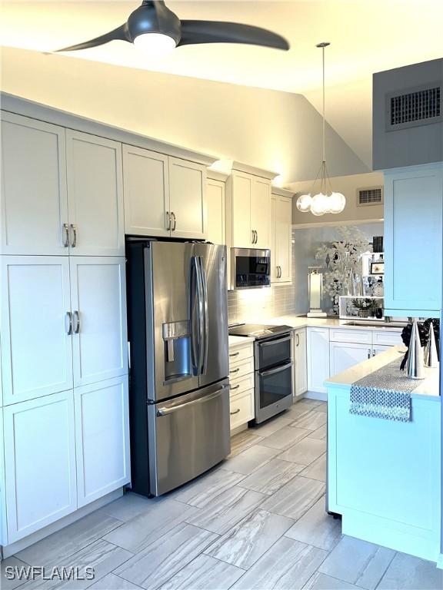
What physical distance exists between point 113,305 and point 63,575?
1.52 metres

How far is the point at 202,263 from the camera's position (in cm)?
339

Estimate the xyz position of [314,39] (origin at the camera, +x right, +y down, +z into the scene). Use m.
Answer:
(0.73, -2.00, 3.66)

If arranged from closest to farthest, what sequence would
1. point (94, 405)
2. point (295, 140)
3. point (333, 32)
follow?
point (94, 405) → point (333, 32) → point (295, 140)

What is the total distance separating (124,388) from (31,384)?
725mm

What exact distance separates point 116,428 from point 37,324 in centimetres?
95

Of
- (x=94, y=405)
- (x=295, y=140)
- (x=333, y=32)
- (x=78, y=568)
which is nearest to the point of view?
(x=78, y=568)

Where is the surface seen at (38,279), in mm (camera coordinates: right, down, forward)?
(-1013, -87, 2594)

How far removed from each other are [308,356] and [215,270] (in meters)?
2.34

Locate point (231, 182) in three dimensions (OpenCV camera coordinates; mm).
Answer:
(99, -1080, 4480)

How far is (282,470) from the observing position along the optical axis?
361 centimetres

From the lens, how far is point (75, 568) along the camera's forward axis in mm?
2426

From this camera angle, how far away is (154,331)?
306 centimetres

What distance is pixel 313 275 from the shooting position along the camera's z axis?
609 cm

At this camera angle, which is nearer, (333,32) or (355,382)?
(355,382)

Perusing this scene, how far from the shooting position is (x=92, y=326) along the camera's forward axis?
292 cm

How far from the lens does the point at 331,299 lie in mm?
6316

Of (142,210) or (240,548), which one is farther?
(142,210)

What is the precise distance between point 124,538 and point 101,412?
753 millimetres

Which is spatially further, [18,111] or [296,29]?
[296,29]

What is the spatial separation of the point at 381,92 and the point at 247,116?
2640 millimetres

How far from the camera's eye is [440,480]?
241 cm

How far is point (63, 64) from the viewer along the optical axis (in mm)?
3217
